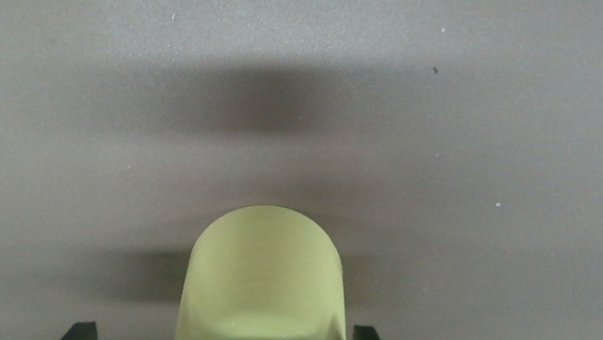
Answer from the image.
The yellow cup near <261, 339> is positioned to the gripper's right.
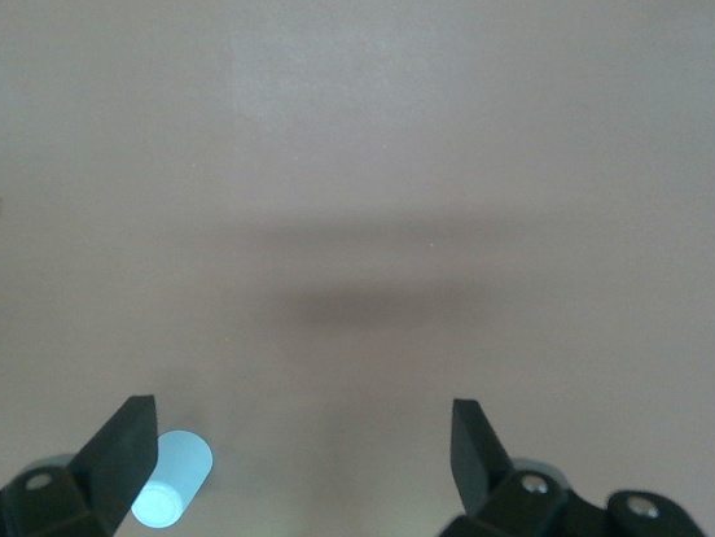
The blue cup near <172, 496> is positioned to the gripper's left.
